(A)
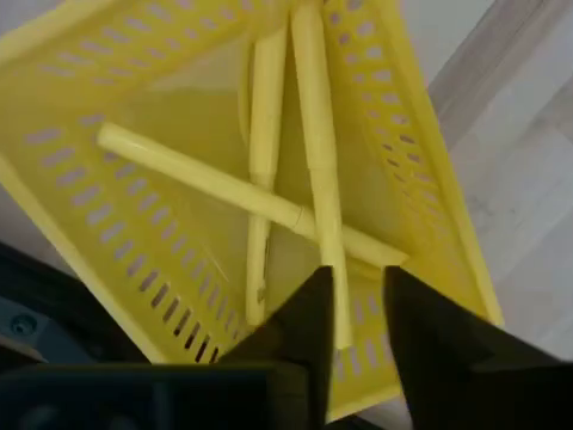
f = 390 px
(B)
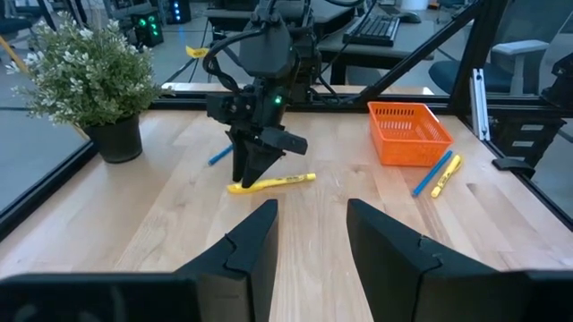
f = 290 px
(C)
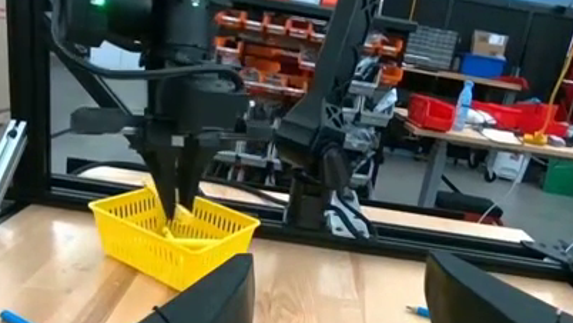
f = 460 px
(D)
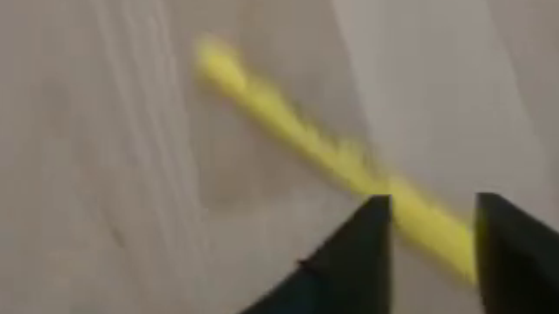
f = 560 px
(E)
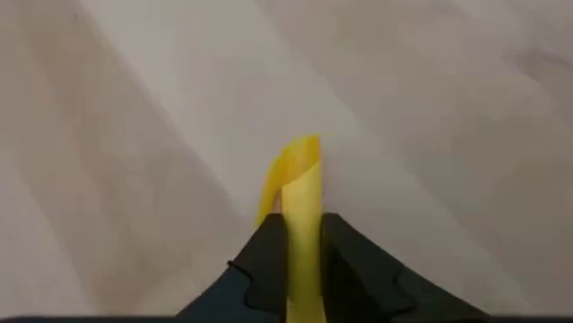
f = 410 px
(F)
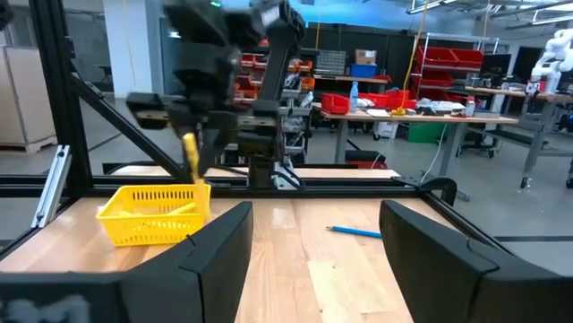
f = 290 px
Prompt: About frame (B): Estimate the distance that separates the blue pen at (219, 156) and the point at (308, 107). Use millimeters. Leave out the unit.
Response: 251

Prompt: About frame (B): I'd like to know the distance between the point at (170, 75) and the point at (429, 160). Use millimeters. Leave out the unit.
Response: 3188

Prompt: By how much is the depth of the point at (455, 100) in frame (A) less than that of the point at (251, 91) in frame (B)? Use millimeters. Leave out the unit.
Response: 249

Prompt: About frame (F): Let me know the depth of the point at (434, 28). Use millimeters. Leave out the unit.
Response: 4774

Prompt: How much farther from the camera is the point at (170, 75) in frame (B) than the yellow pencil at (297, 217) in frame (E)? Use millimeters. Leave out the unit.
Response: 3015

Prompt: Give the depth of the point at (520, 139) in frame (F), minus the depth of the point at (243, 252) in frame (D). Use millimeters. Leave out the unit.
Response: 3233

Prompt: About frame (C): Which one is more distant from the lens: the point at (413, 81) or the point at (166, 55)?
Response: point at (413, 81)

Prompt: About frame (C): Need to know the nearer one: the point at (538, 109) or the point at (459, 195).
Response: point at (538, 109)

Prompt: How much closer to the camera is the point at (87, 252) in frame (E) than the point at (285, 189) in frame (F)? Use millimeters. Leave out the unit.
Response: 502

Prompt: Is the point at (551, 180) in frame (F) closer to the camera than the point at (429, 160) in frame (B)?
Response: no

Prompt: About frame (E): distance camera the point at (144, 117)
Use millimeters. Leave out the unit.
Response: 133

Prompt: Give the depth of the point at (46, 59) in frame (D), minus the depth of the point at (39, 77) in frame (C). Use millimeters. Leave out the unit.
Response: -392

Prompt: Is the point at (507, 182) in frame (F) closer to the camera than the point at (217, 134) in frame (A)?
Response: no

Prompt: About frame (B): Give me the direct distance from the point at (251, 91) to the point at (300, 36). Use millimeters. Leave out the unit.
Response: 97

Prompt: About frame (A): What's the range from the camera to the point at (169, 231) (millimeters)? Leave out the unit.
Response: 167

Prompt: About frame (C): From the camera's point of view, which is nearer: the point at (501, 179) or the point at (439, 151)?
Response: point at (439, 151)

